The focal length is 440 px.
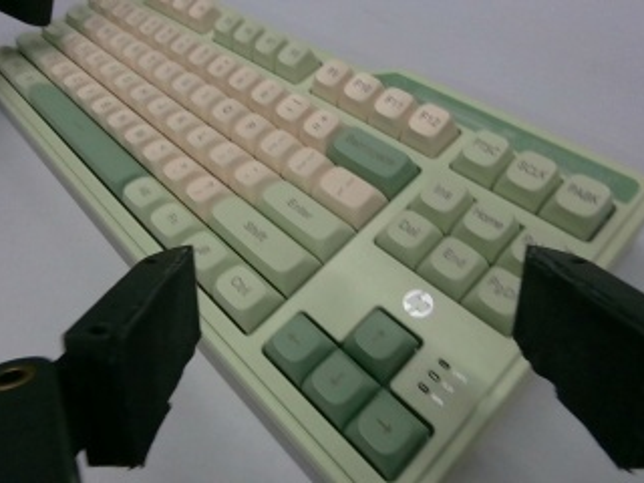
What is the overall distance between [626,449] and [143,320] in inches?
3.10

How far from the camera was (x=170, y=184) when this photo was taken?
19.3 centimetres

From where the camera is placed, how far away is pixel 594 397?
0.243 feet

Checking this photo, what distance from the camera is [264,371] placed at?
0.142m

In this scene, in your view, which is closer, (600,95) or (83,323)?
(83,323)

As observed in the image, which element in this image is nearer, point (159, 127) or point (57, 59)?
point (159, 127)

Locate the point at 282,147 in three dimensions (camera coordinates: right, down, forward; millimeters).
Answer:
(-17, -41, 191)

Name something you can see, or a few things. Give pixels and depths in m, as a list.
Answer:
- arrow keys (345, 375): 0.132 m

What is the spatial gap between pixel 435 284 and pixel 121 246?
0.441 ft

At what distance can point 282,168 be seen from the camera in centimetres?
19.0

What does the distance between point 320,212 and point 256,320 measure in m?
0.048

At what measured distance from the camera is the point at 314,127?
193mm

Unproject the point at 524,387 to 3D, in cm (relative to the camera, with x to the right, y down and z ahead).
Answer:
(7.0, 5.1, 15.2)

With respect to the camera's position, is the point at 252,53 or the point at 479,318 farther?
the point at 252,53

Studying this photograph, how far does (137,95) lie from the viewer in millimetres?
231

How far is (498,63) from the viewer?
25.9 cm

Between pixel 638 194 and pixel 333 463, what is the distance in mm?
141

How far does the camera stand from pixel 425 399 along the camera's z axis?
0.131m
